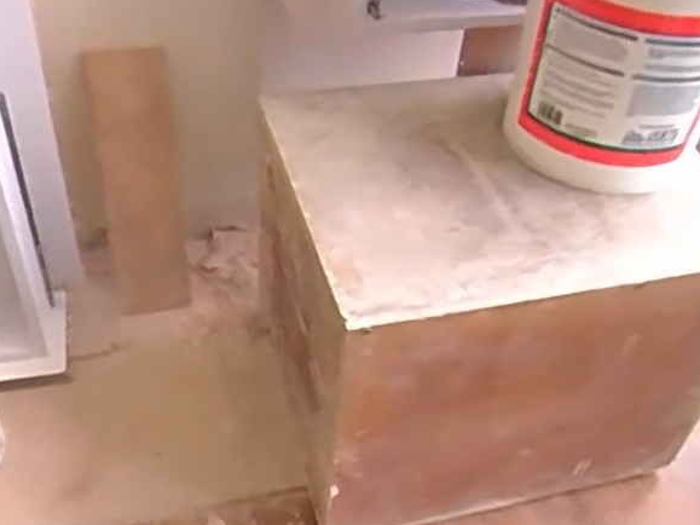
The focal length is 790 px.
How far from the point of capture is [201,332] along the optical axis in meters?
1.483

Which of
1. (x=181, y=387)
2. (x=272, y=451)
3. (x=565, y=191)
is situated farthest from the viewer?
(x=181, y=387)

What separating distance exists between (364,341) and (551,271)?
26.3cm

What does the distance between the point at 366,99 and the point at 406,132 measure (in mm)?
91

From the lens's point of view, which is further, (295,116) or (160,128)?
(160,128)

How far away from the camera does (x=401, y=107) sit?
4.016ft

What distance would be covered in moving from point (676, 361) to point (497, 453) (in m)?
0.288

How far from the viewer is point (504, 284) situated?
3.156 feet

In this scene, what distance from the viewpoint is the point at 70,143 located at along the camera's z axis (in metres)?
1.451

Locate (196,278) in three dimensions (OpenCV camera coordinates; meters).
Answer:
(-0.310, 0.033, 1.595)

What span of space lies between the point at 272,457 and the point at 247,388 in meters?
0.153

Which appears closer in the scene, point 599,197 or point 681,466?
point 599,197

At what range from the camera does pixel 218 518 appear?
1.226 meters

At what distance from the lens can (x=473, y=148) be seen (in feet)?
3.757

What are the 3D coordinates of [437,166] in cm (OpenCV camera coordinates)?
(12.2, -13.5, 112.0)

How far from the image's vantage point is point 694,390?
1210 mm

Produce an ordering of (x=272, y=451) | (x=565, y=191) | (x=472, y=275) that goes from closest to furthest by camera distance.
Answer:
(x=472, y=275), (x=565, y=191), (x=272, y=451)

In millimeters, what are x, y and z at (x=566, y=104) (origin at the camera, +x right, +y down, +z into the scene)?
(280, -204, 1041)

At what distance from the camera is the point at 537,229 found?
1.047m

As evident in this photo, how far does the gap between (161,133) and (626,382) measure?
0.880 metres

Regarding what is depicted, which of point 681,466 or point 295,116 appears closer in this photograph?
point 295,116

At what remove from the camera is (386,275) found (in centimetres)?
94.6

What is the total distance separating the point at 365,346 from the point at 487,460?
322mm
